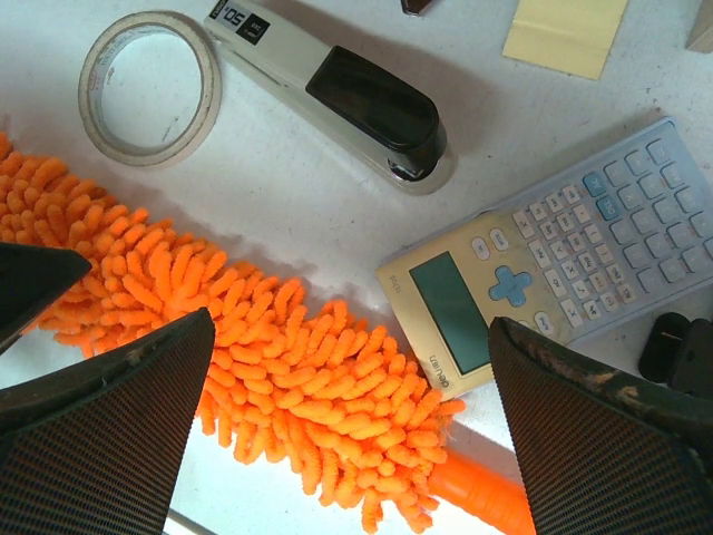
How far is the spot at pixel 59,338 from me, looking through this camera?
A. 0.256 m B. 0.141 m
A
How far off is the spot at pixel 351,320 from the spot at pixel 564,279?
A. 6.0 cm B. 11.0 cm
B
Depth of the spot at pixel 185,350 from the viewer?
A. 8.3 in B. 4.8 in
B
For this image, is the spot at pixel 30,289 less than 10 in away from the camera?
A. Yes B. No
A
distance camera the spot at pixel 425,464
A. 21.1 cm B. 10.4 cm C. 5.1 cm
A
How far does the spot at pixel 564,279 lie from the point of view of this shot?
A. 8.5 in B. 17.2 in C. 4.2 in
A
